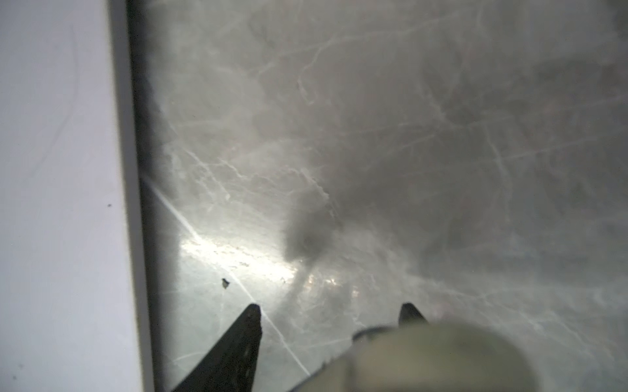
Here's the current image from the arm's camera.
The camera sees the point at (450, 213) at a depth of 10 centimetres.
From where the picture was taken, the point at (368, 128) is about 9 centimetres away.
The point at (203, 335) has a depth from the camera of 13 centimetres.
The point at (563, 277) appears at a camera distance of 10 centimetres.
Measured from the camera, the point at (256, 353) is 9 centimetres away.
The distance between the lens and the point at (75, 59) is 9 centimetres.
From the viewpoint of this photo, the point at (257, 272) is 12 centimetres away.
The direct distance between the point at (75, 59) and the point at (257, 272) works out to 12 centimetres.
